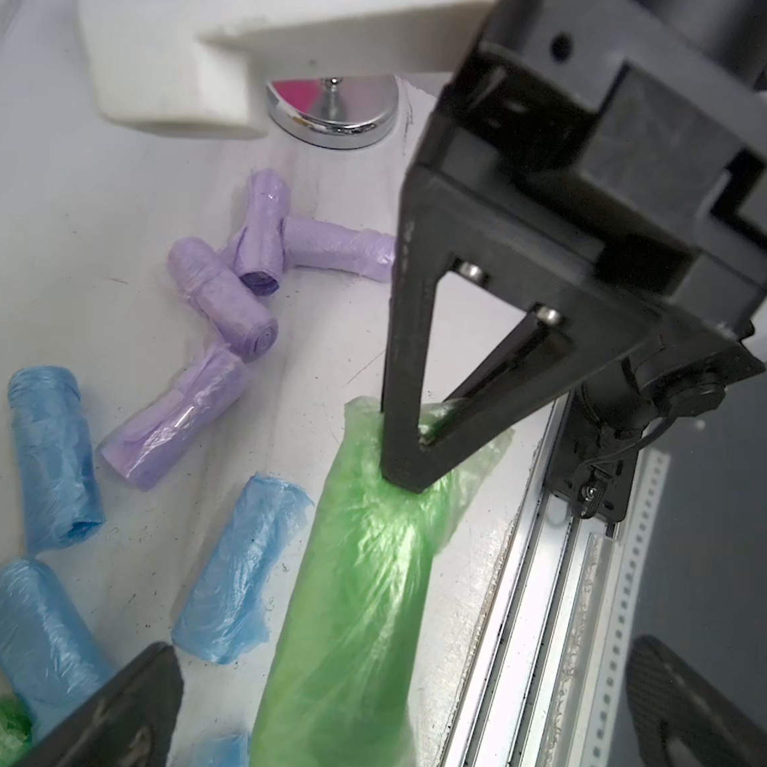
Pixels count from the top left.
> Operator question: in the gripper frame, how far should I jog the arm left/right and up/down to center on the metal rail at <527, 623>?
right by 10.0 cm, then down by 19.4 cm
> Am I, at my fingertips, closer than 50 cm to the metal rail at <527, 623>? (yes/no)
yes
